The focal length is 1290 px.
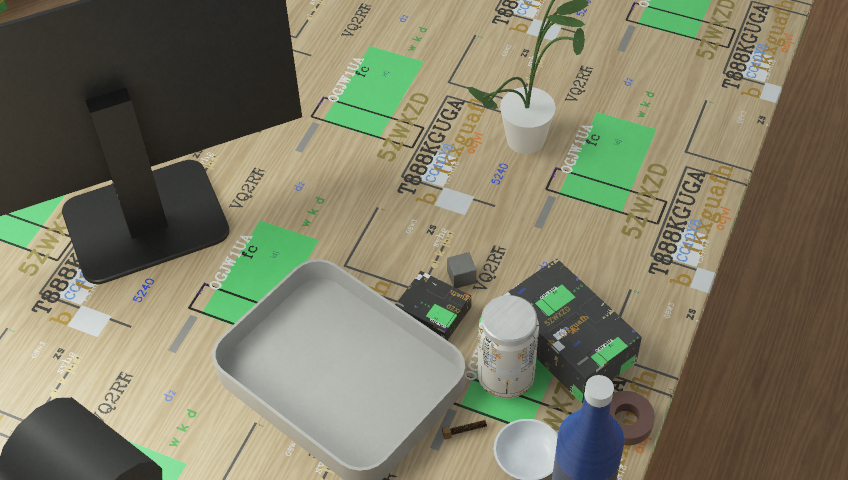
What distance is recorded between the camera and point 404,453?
167.0 centimetres

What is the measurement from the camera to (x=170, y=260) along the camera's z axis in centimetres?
187.2

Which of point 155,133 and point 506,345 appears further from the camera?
point 155,133

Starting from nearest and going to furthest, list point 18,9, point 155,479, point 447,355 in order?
1. point 155,479
2. point 447,355
3. point 18,9

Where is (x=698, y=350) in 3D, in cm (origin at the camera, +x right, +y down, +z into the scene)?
(55.4, 22.3, 260.9)

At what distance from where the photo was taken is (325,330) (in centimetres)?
179.2

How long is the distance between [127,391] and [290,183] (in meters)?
0.410

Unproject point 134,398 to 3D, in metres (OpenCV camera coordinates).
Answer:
(-0.389, 0.213, 1.737)

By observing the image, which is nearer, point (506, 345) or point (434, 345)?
point (506, 345)

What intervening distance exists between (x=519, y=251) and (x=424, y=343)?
8.25 inches

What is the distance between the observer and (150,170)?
5.891 feet

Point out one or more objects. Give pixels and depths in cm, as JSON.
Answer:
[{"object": "tray", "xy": [340, 370], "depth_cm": 175.3}, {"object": "bowl", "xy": [526, 449], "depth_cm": 167.5}]

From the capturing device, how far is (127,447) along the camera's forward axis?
1153 millimetres

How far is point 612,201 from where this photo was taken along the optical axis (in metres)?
1.923

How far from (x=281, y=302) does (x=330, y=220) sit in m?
0.161

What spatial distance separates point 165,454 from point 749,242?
4.994 feet

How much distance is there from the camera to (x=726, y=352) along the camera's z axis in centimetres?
260.5

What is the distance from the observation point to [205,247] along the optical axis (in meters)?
1.882
